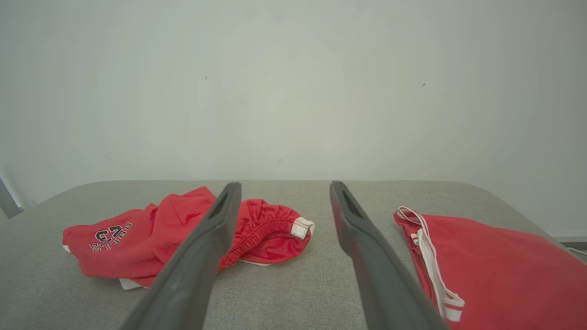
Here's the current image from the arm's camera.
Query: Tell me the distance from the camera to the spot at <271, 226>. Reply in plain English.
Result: That's 27.4 cm.
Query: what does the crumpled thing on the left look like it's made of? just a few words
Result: soft red fabric
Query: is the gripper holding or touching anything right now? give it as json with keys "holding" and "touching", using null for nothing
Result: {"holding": null, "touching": null}
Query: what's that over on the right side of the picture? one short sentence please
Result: it's a red piece of clothing with a white drawstring.
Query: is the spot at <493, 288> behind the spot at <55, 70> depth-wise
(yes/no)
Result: No
